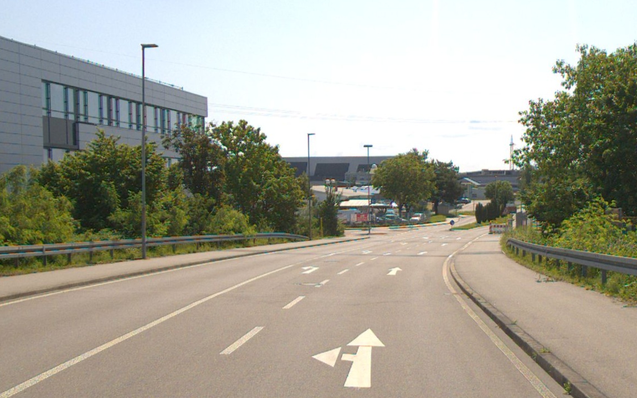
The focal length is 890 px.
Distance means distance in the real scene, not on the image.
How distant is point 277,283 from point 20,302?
7.19 metres

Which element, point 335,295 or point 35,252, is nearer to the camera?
point 335,295

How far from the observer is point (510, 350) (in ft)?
35.4

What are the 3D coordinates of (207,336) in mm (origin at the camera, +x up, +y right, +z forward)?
(-1765, -1485, 12093)

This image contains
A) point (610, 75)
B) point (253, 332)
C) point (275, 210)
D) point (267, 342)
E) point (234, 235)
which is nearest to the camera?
point (267, 342)

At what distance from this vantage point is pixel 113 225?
136ft

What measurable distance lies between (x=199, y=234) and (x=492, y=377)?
121 feet

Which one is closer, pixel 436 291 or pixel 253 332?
pixel 253 332

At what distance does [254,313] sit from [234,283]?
7479 millimetres

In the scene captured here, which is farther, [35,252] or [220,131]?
[220,131]

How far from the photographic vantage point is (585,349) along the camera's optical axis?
32.9 feet

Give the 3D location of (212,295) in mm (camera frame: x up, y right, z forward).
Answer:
(-1918, -2200, 18870)

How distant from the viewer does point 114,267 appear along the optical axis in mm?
28297

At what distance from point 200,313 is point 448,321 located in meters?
4.23

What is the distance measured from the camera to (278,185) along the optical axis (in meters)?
68.3

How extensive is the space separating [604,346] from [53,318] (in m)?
8.68

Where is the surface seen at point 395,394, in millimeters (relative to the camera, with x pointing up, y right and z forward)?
(-1685, 688, 7980)

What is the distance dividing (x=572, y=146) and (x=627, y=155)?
116 inches

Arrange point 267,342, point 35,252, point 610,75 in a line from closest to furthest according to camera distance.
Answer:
1. point 267,342
2. point 35,252
3. point 610,75

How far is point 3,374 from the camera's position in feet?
29.9

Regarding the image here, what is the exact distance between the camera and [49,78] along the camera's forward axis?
207 feet

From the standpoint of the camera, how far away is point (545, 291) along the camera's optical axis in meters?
18.0

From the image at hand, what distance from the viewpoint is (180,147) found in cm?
5524
